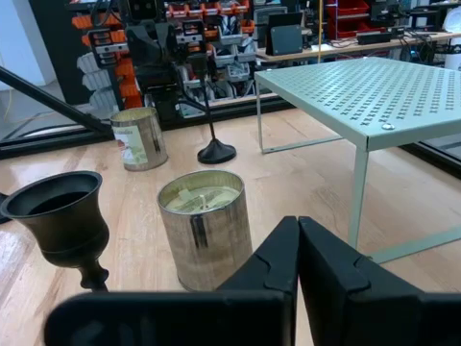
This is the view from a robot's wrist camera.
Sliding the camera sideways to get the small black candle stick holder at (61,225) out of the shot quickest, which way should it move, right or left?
Right.
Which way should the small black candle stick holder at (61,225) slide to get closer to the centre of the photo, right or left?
Right.
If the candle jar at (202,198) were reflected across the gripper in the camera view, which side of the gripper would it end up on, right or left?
Right.
